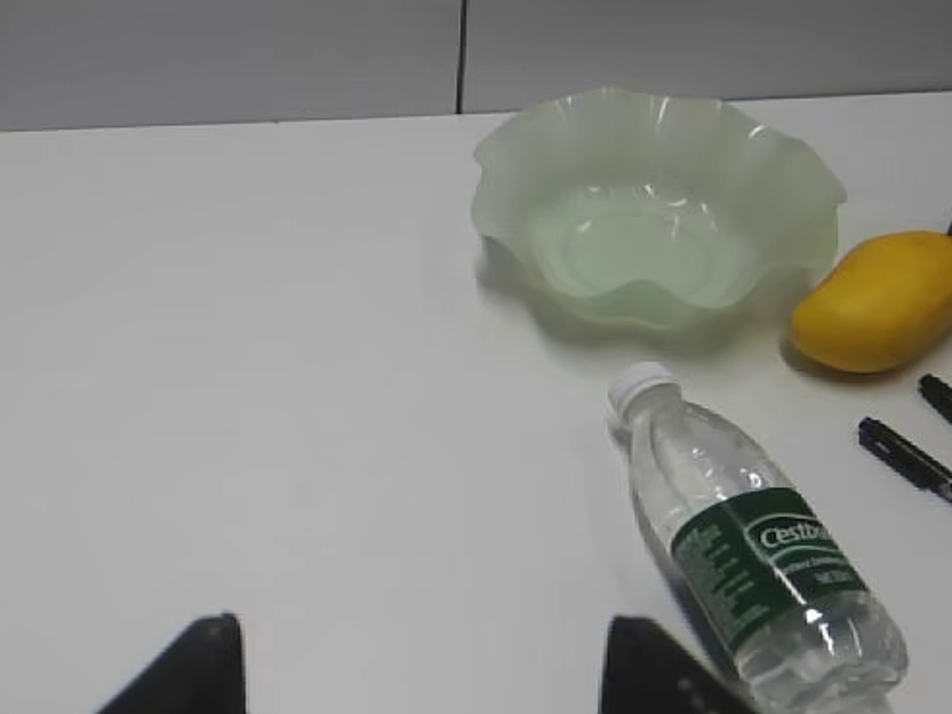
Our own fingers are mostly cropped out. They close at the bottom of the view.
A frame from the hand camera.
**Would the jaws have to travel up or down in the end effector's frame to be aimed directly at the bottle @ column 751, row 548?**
To aim directly at the bottle @ column 751, row 548, the end effector must shift, in its own frame, down.

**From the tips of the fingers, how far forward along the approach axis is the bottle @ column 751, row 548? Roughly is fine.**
Only counting the approach direction, the bottle @ column 751, row 548 is forward of the fingertip plane by 23 cm.

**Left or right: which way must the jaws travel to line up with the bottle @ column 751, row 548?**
The bottle @ column 751, row 548 is positioned to the gripper's right.

